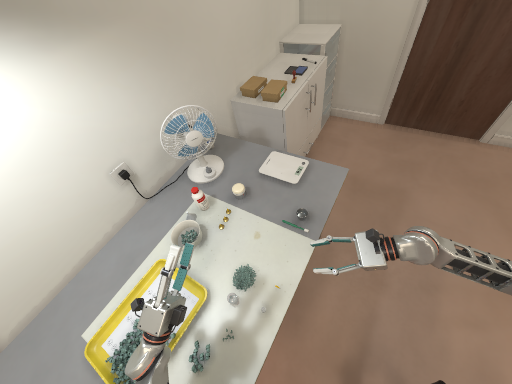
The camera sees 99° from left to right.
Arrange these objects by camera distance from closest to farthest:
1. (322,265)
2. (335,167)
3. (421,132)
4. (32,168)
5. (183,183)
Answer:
1. (32,168)
2. (335,167)
3. (183,183)
4. (322,265)
5. (421,132)

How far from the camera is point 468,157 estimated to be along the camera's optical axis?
1900 mm

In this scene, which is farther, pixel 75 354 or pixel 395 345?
pixel 395 345

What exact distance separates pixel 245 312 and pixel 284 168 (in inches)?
26.58

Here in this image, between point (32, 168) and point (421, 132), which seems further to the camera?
point (421, 132)

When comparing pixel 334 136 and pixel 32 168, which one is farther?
pixel 334 136

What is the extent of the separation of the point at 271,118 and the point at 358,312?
1337 mm

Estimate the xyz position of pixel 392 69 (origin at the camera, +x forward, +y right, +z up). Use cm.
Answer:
(191.9, 119.1, 106.9)

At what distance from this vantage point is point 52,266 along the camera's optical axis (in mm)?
906

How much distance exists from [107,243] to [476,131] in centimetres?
291.0

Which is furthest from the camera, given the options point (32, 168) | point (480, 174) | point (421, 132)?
point (421, 132)

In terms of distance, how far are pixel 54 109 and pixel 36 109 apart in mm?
47

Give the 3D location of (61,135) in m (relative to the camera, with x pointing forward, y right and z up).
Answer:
(0.792, -0.701, 0.204)

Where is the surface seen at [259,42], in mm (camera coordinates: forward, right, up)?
(1606, 26, 1092)

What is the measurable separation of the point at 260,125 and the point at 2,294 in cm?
148.4

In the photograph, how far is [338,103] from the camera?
2398 millimetres

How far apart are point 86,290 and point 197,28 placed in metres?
1.328

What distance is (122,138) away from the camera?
3.222 ft

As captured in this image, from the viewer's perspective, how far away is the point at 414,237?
1.770 feet

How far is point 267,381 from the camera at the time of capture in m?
1.214

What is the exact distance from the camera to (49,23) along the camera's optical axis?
678 millimetres

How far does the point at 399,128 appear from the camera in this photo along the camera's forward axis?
7.348ft

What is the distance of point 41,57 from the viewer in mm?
687
